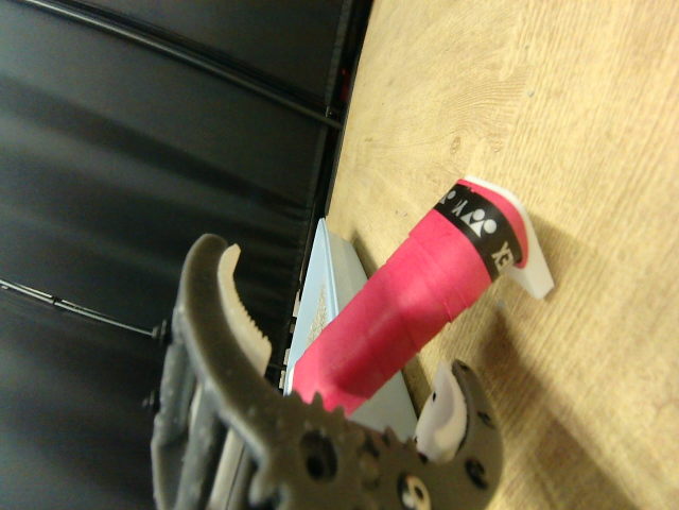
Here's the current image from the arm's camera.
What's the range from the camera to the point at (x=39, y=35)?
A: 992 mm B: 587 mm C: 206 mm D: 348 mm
B

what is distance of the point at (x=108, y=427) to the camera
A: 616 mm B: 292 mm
A

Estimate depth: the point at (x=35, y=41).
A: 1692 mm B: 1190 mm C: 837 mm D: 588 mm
D

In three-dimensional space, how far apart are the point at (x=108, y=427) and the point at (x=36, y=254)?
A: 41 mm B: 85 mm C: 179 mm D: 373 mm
D

